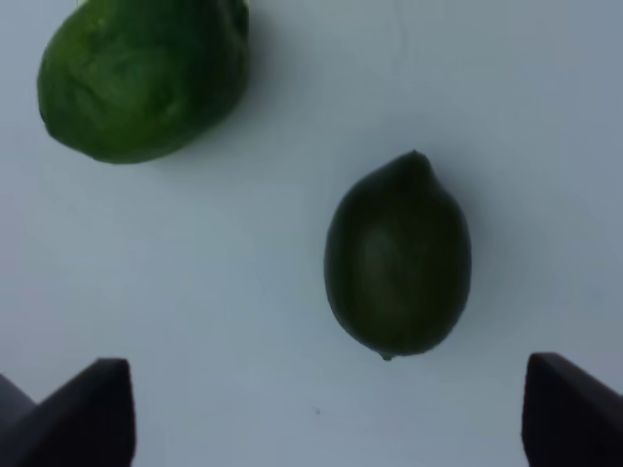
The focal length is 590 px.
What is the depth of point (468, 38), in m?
0.258
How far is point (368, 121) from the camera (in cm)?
26.4
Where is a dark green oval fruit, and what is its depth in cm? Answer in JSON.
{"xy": [398, 257], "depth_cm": 21.4}
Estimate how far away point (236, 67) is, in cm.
22.6
